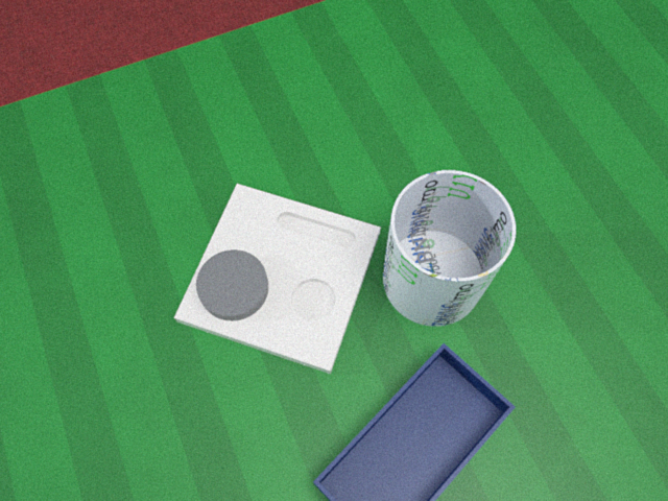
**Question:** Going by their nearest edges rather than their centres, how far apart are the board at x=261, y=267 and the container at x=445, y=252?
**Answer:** 1.0 cm

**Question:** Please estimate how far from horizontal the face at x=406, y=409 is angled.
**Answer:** 0°

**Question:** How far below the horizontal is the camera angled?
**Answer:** 66°

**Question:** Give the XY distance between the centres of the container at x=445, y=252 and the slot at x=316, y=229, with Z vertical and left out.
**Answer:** 7.8 cm

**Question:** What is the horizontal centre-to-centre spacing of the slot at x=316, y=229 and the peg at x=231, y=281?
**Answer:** 6.3 cm

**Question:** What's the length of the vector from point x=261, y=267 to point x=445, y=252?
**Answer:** 11.3 cm

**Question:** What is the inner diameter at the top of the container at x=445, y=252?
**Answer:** 6.0 cm

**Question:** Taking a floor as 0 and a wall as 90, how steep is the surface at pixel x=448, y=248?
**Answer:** 0°

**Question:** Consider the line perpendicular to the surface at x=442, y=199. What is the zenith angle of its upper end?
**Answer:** 89°

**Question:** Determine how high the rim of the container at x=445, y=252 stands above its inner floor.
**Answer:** 6.8 cm

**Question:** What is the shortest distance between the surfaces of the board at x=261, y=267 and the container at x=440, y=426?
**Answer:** 3.6 cm

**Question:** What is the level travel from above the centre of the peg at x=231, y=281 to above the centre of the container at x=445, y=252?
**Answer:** 12.1 cm

